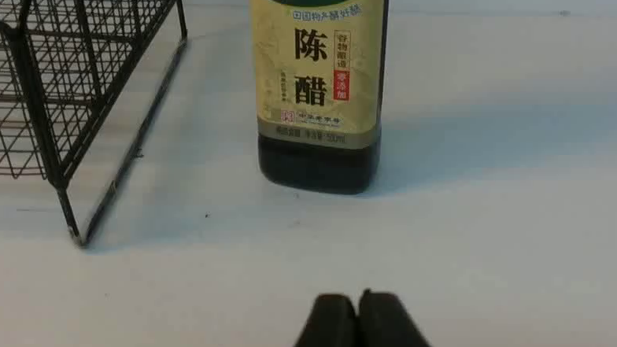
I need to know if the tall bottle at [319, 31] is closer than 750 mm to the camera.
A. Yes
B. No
A. Yes
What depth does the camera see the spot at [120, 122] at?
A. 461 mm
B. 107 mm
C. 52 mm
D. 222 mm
A. 461 mm
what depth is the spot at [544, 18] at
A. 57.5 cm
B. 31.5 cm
A. 57.5 cm
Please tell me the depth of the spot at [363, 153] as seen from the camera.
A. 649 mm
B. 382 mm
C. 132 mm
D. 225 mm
B. 382 mm
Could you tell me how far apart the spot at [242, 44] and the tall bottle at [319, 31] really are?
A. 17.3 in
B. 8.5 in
B. 8.5 in
